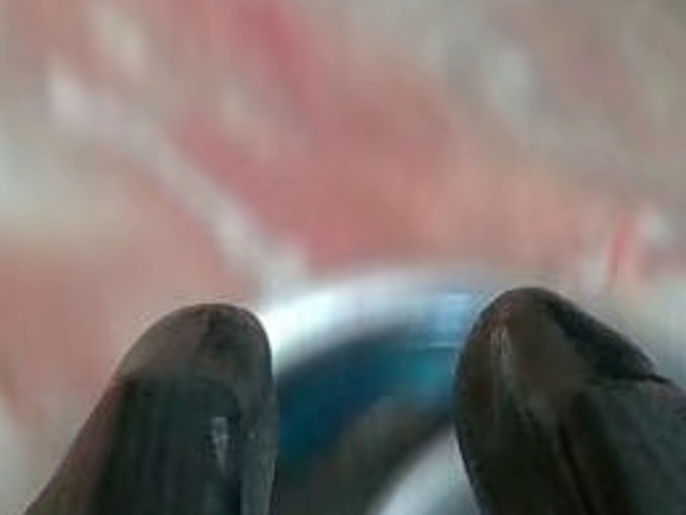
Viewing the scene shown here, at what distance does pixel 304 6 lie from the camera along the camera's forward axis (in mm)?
281

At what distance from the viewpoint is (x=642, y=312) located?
0.278m

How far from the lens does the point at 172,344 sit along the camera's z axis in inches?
3.35

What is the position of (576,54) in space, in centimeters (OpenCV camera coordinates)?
(7.5, -6.6, 35.1)

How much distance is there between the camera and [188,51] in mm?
244

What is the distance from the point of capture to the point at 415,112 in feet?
0.914

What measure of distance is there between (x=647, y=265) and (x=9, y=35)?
0.176 m

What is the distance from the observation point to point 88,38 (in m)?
0.228

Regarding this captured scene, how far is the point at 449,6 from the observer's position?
1.062 feet

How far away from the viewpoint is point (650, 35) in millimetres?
395

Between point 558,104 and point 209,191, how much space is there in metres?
0.141

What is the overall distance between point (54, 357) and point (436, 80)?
0.505ft

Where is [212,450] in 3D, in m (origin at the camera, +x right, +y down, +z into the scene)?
(-0.009, 0.013, 0.070)

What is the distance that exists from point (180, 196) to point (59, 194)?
0.026 m

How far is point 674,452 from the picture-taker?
0.070m

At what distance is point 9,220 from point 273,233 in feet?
0.185

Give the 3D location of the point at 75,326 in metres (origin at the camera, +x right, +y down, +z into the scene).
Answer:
(-0.046, 0.012, 0.181)

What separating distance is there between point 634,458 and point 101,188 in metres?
0.152
